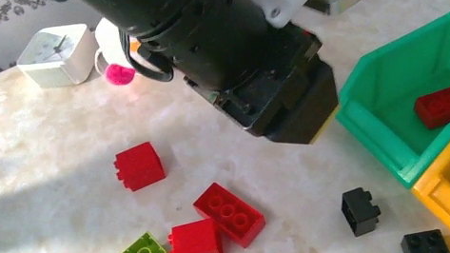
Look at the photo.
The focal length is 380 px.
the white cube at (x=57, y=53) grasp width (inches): 3.9
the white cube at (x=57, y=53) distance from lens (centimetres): 52.1
